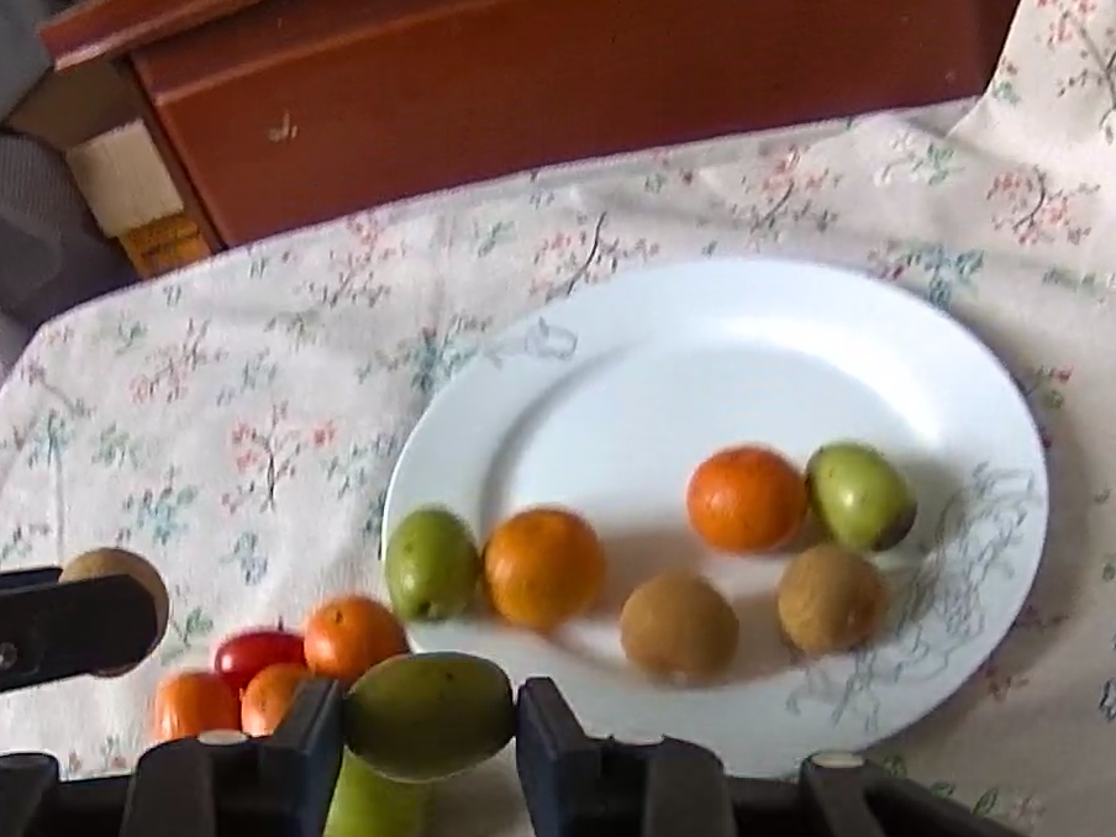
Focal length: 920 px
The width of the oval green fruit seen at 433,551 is 2.6 cm.
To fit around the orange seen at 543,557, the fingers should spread 3.4 cm.
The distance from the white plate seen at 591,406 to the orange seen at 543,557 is 8.8 cm.
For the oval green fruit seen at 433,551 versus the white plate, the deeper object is the white plate.
